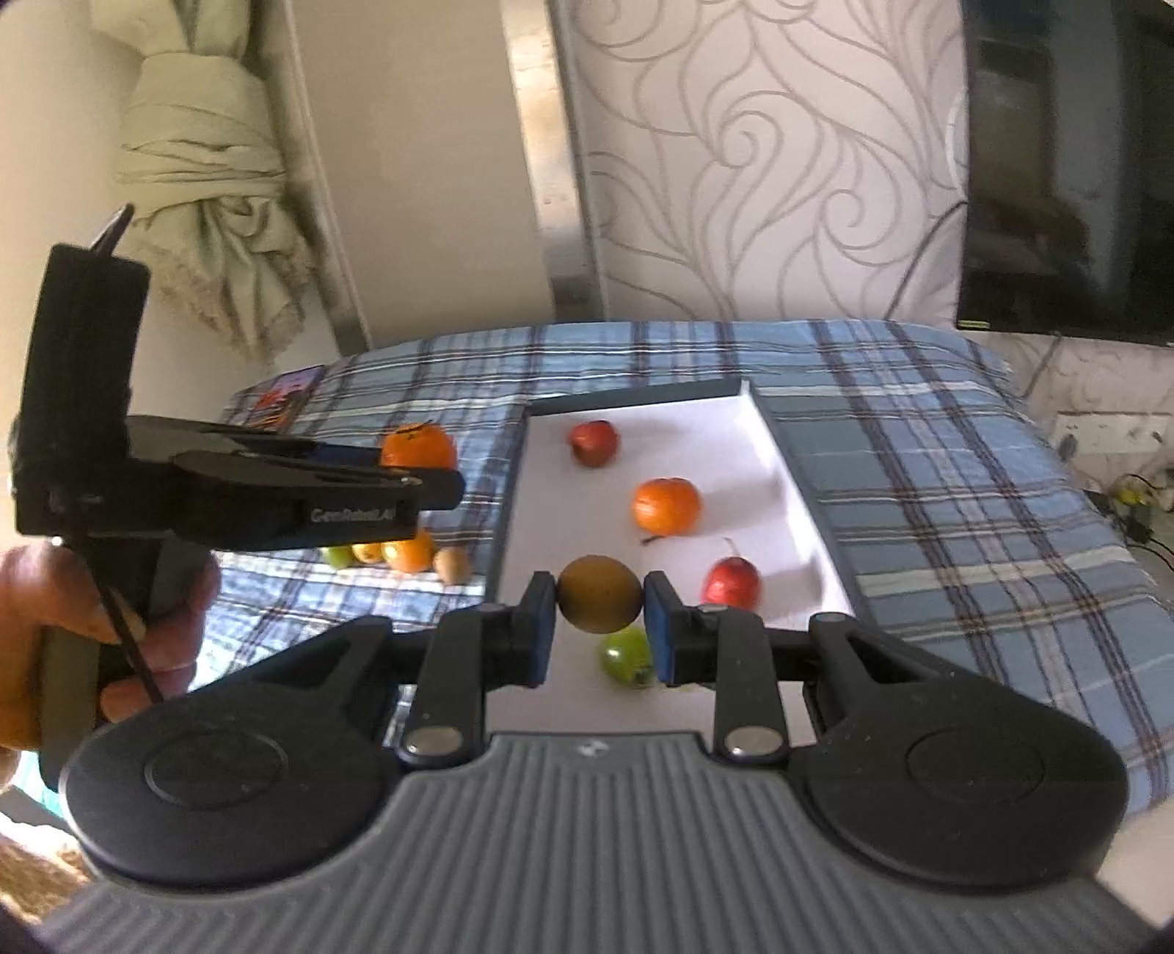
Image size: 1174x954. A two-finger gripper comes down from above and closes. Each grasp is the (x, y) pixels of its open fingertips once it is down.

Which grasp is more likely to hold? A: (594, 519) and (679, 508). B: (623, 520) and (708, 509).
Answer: B

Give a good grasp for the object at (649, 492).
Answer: [[610, 502], [732, 542]]

